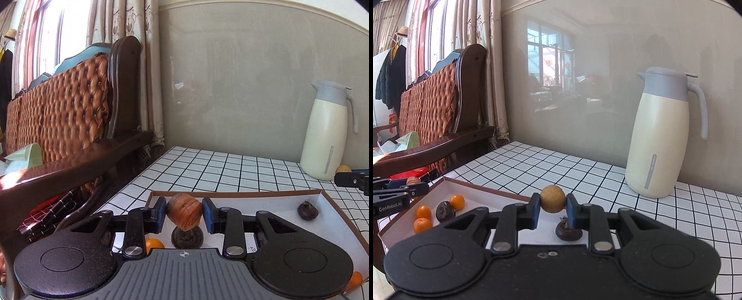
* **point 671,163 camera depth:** 290mm
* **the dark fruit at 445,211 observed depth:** 258mm
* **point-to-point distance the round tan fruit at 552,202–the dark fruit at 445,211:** 243mm
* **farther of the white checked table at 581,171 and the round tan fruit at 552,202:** The white checked table
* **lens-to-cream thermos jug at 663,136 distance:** 278mm
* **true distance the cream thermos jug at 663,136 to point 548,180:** 278mm
